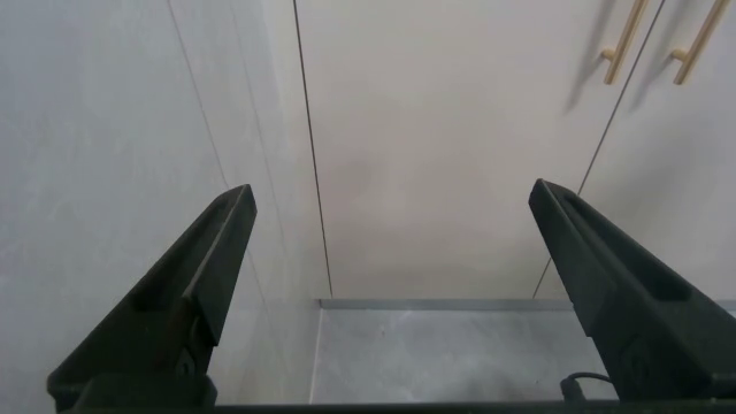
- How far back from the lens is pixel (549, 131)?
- approximately 542 mm
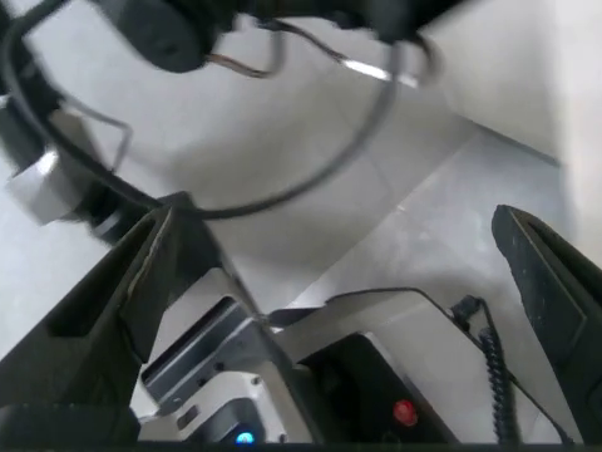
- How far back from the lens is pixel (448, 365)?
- approximately 617 mm
